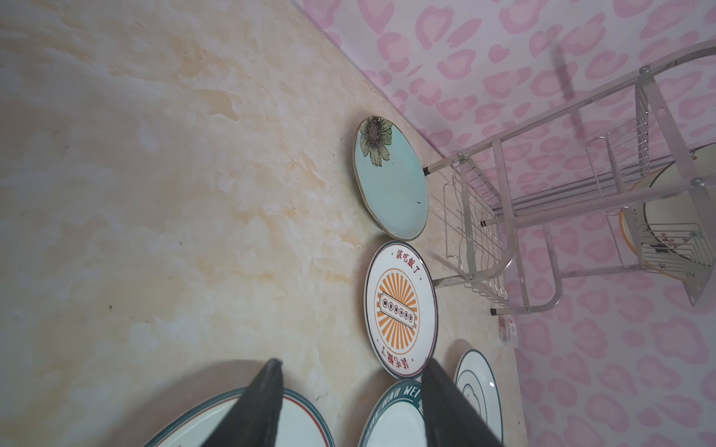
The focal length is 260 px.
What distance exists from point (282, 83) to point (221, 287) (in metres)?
0.243

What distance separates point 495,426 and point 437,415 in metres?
0.581

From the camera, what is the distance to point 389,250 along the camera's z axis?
0.396m

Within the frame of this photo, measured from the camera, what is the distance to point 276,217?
0.280 m

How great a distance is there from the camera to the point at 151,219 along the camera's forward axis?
19.9 cm

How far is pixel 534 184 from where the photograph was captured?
80.5 cm

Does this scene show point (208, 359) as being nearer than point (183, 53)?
Yes

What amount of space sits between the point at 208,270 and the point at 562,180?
927mm

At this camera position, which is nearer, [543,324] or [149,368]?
[149,368]

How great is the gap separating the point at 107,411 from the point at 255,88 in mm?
293

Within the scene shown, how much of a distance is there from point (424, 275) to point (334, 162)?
233 millimetres

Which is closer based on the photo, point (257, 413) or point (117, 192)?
point (257, 413)

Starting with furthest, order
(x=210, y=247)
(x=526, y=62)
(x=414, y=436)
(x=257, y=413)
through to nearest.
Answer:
(x=526, y=62)
(x=414, y=436)
(x=210, y=247)
(x=257, y=413)

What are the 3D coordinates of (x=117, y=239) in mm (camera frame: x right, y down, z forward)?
(-171, 11, 182)

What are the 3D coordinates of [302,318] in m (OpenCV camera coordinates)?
(-0.059, 0.094, 0.277)

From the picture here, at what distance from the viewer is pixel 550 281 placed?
0.783 meters

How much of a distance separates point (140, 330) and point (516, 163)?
0.833m

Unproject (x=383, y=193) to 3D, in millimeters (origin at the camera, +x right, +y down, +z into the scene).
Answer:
(41, -47, 441)

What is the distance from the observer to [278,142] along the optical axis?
0.999 feet

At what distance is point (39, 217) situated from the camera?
0.515ft

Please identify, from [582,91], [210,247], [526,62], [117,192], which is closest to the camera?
[117,192]

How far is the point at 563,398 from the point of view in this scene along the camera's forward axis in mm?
685

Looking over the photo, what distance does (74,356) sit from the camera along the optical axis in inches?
6.12
